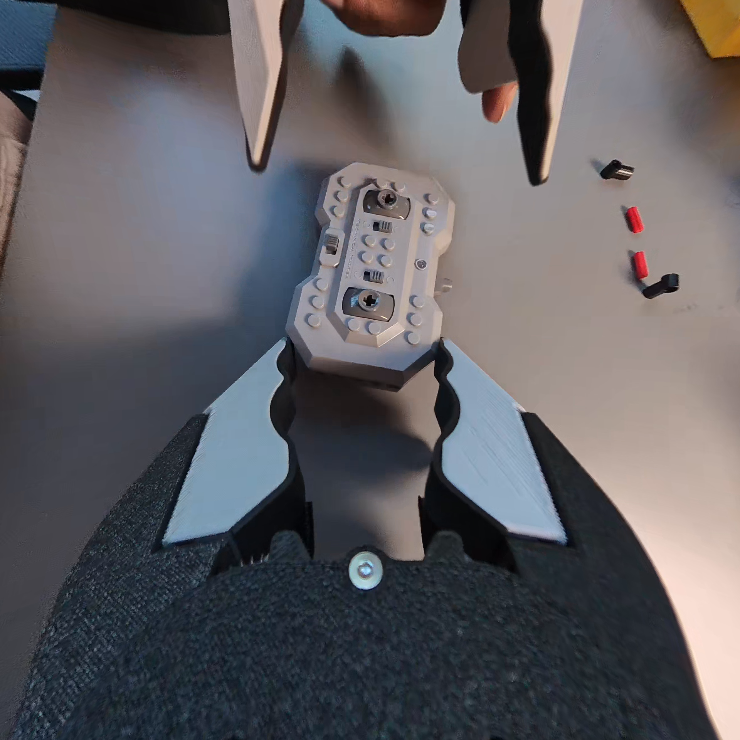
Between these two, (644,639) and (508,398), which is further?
(508,398)

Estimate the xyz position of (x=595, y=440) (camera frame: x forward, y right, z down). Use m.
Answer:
(0.159, 0.116, 0.036)

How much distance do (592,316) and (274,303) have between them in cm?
17.5

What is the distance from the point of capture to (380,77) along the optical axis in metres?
0.200

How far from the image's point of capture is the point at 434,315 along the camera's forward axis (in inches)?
5.05

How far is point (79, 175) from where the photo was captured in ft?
0.552

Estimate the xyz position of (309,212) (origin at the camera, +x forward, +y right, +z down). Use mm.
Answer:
(175, -34, -88)

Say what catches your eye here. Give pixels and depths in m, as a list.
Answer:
- grey table (140, 240): 0.163 m
- grey studded block (368, 272): 0.128 m

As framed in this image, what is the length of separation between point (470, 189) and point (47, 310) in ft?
0.768

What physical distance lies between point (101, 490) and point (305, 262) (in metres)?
0.143

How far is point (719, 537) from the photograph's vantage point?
15.4 cm

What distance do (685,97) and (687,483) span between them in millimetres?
261

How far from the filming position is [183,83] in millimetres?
187

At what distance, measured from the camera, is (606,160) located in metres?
0.199

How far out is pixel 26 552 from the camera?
0.424 feet

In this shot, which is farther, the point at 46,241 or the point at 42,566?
the point at 46,241

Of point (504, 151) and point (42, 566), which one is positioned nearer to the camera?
point (42, 566)

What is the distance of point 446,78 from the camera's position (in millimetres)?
204
